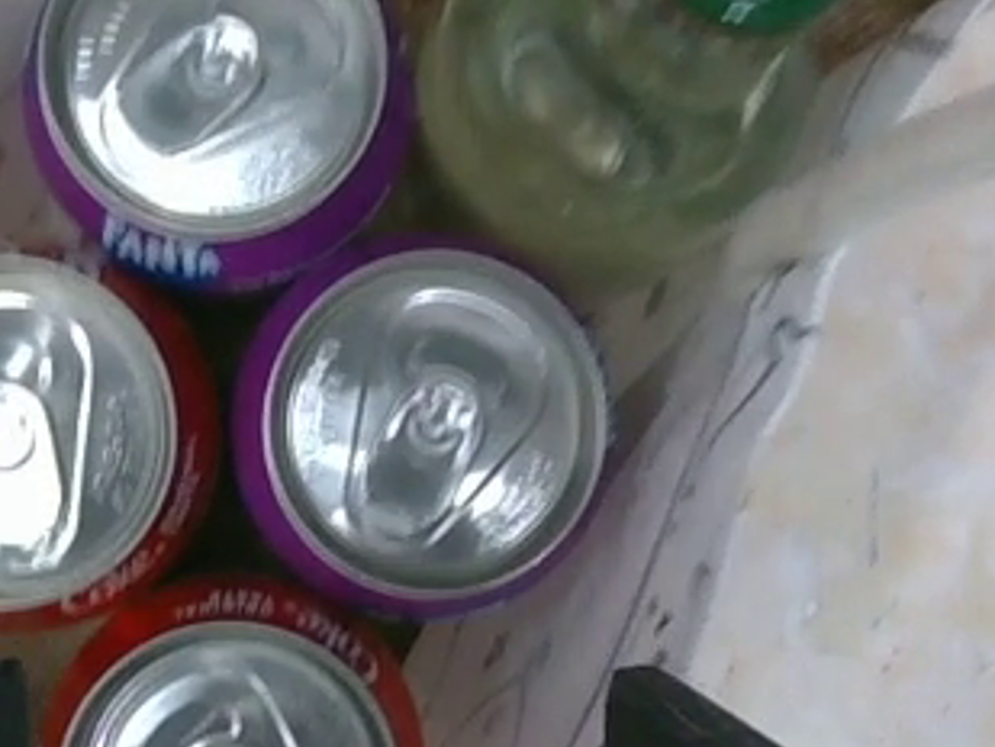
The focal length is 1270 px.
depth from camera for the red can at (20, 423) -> 19.3 cm
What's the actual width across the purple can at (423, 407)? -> 5.9 cm
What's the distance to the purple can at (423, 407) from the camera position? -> 19.7 cm
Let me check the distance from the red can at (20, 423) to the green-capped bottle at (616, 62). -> 10.1 cm
